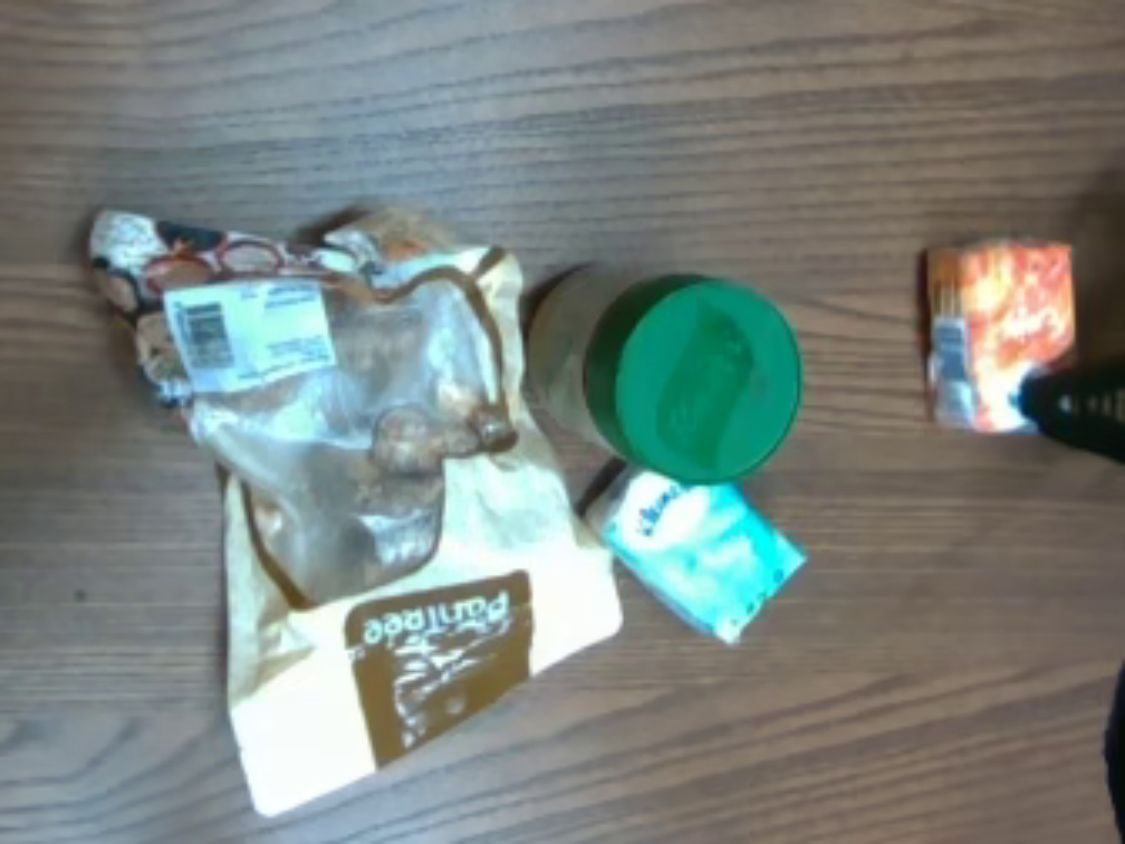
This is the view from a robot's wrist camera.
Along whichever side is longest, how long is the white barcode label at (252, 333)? 1.9 inches
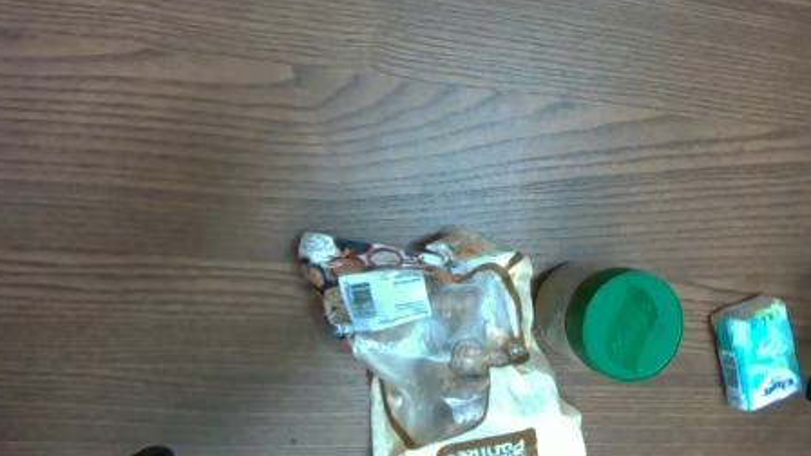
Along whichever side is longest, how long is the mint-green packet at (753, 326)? 3.1 inches
